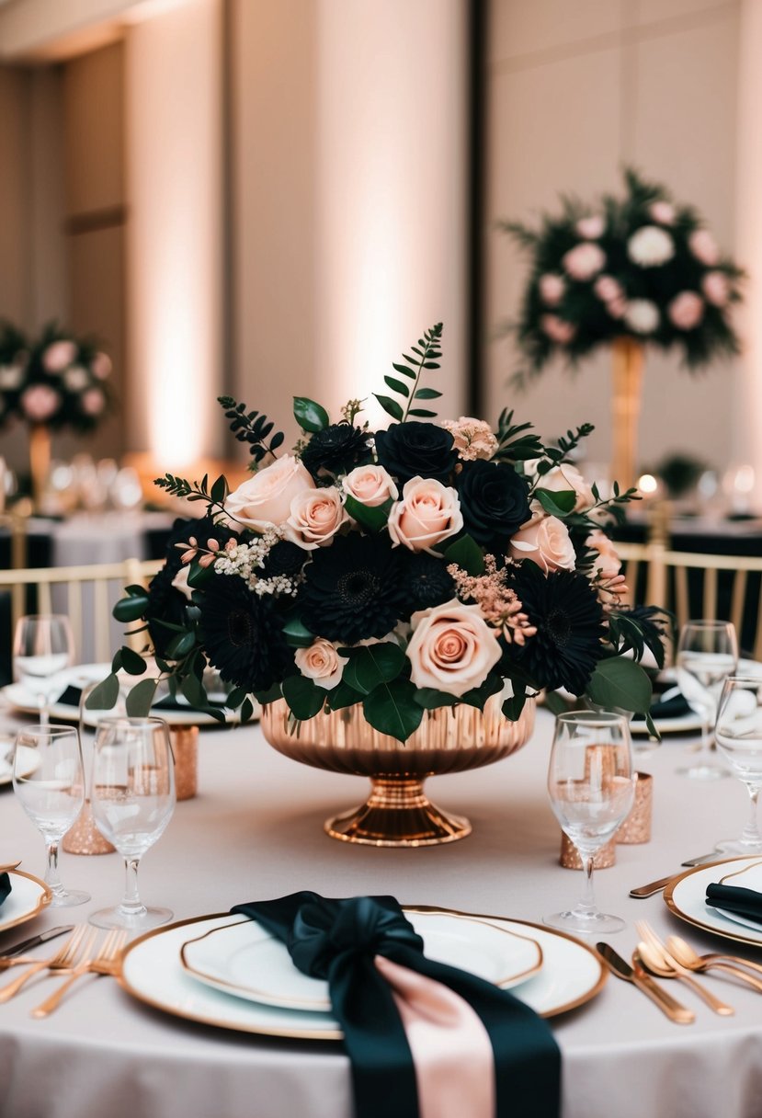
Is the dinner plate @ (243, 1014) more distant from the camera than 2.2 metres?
No
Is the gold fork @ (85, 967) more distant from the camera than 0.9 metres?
Yes
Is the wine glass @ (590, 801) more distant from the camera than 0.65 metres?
Yes
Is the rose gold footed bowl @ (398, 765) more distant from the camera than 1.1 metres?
Yes
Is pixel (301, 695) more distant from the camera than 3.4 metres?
No
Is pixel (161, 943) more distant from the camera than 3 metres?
No
